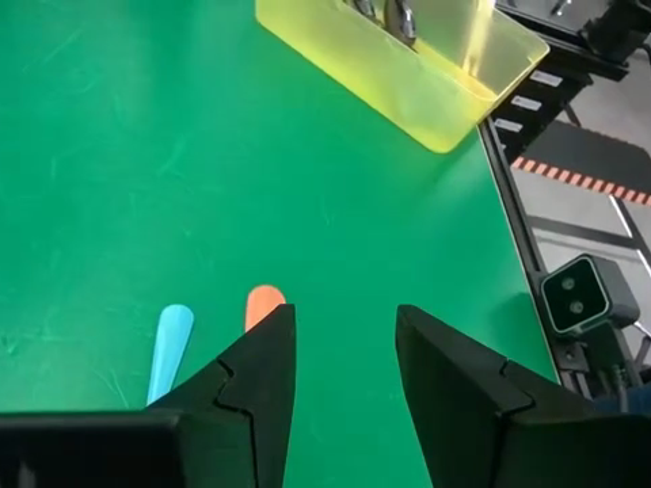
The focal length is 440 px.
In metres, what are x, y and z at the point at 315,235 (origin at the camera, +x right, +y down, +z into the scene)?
(-0.007, -0.006, 0.297)

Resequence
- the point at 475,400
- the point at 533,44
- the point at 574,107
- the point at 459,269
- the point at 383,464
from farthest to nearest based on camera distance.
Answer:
the point at 574,107
the point at 533,44
the point at 459,269
the point at 383,464
the point at 475,400

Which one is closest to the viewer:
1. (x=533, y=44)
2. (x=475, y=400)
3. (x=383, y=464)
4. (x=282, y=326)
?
(x=475, y=400)

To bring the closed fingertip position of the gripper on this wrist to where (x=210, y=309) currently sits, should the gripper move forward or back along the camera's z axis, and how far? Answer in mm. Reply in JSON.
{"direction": "forward", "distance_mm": 131}

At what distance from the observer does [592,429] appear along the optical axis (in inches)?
1.76

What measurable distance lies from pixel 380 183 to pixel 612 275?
0.553 feet

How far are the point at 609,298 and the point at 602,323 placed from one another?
0.019m

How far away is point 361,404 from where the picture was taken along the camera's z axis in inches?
9.41

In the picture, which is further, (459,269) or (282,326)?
(459,269)

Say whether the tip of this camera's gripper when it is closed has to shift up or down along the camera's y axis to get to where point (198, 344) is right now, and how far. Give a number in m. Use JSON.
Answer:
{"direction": "down", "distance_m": 0.033}

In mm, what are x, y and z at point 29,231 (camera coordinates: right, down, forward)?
(-162, -7, 231)

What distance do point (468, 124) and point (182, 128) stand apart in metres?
0.229

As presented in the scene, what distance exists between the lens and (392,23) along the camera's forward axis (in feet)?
1.603

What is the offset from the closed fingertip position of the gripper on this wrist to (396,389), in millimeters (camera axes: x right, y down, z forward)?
(35, 63, 141)

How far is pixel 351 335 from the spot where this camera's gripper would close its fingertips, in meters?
0.156

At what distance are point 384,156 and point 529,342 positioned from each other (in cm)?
18.0

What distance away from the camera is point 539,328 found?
0.316m

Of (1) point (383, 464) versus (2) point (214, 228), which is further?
(2) point (214, 228)

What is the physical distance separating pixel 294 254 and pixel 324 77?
205 mm

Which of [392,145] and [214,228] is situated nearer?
[214,228]

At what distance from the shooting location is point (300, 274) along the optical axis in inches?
10.81

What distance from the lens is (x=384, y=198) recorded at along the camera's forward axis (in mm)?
340

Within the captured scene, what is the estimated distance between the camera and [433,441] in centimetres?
8.4

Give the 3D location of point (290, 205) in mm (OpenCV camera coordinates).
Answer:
(-24, -27, 305)

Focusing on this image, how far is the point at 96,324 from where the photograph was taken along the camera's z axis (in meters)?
0.216

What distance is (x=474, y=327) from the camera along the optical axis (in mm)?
297

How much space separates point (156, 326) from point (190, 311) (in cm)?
1.9
